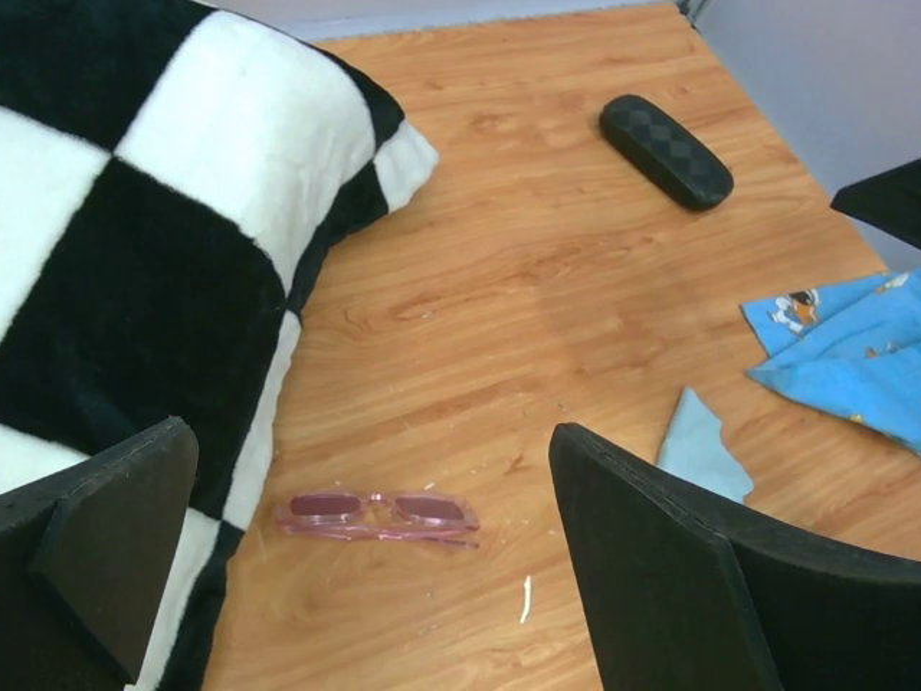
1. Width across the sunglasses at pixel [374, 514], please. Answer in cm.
3.3 cm.
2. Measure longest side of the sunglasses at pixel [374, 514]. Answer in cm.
14.4 cm.
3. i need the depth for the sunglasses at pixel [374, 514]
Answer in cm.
46.2 cm.
